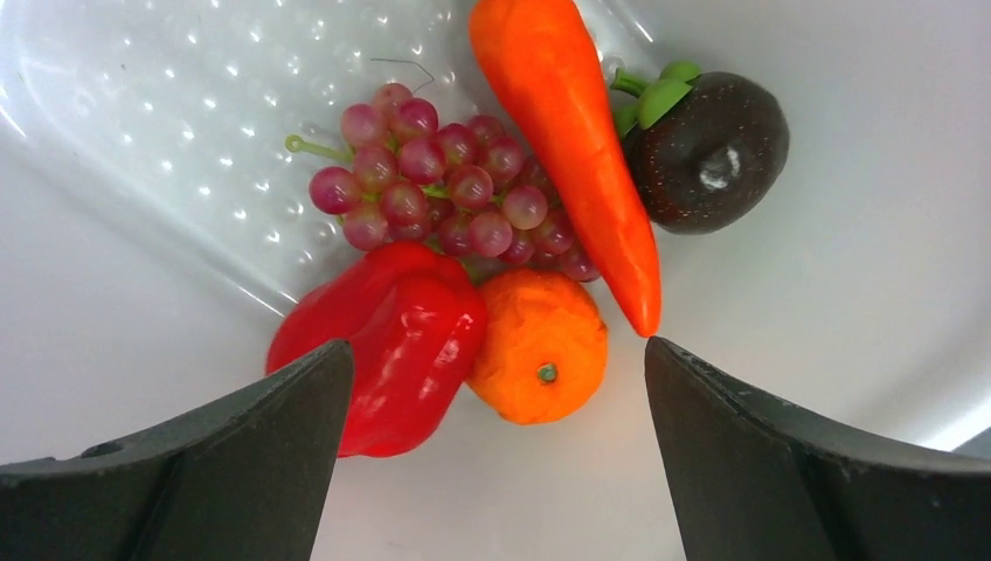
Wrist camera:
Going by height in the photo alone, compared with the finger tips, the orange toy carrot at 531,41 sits higher.
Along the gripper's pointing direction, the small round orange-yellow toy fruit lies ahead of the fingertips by 3 cm.
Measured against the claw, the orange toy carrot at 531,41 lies right.
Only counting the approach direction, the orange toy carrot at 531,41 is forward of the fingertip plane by 9 cm.
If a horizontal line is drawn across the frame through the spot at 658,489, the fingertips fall above it.
